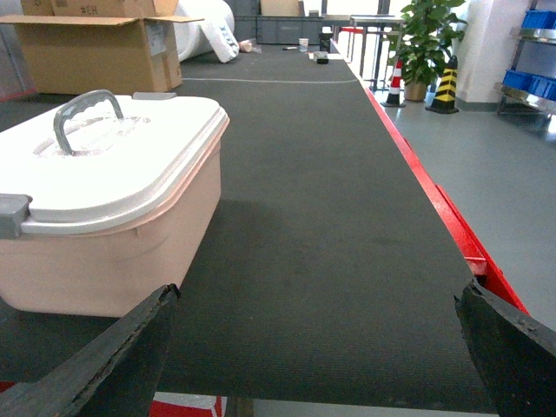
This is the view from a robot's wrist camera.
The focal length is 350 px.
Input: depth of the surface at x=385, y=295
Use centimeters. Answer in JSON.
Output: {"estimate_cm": 40.5}
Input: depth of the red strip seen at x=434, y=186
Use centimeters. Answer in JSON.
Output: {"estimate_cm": 64.8}
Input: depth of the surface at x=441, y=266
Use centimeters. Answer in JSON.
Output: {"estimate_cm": 45.0}
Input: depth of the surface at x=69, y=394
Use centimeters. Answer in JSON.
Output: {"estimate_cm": 6.4}
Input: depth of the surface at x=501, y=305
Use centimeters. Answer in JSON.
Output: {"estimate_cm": 8.2}
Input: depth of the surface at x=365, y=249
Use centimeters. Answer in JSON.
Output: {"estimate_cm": 47.9}
